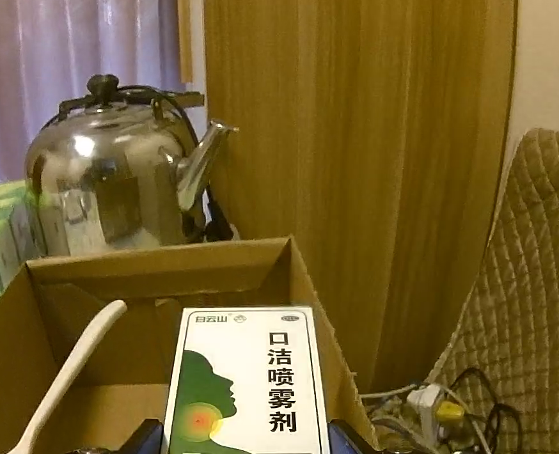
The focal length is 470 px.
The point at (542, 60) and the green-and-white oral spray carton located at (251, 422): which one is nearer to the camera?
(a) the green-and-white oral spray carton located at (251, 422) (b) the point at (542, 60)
a
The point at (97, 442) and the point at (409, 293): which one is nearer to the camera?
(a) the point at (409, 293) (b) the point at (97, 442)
b
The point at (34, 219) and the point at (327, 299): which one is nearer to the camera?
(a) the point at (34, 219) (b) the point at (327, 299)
a
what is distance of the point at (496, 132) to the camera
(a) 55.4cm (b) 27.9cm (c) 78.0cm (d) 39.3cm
c
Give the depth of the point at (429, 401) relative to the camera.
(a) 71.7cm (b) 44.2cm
a
